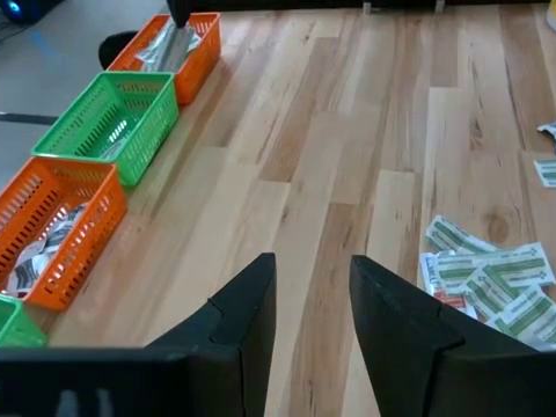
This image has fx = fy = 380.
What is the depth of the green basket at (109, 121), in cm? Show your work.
Actual size ≈ 12.2 cm
Opposite edges: (76, 97), (158, 148)
Apparent size = √((158 − 76)² + (148 − 97)²) = 97 px
Depth = focal length × actual size ÷ apparent size = 380 × 12.2 ÷ 97 = 47.8 cm
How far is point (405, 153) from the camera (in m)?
0.398
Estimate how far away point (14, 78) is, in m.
2.409
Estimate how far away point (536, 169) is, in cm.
35.8
